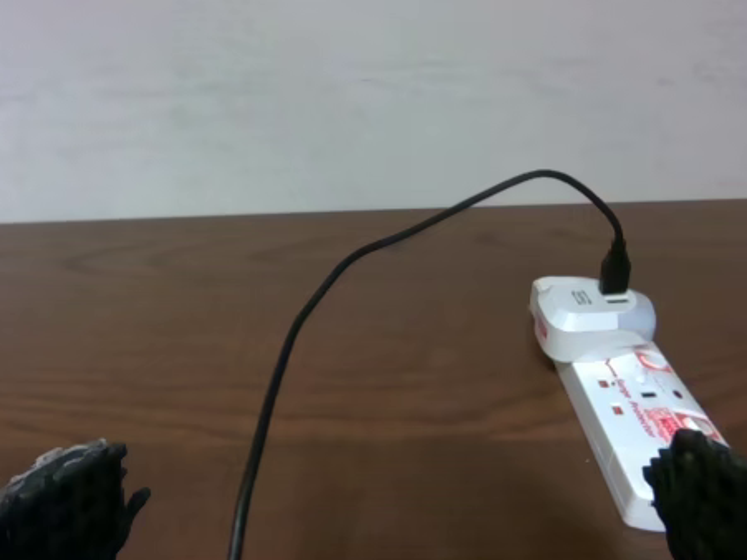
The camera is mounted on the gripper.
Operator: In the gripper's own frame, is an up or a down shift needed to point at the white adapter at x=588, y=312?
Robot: down
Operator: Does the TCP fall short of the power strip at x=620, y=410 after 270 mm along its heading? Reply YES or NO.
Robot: NO
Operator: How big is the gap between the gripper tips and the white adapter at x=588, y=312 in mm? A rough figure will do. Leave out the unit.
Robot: 262
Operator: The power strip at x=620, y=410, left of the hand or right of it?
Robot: right
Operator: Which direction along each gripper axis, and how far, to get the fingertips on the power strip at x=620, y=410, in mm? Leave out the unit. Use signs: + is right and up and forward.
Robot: [133, -112, 173]
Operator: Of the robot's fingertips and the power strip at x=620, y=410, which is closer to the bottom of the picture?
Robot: the robot's fingertips
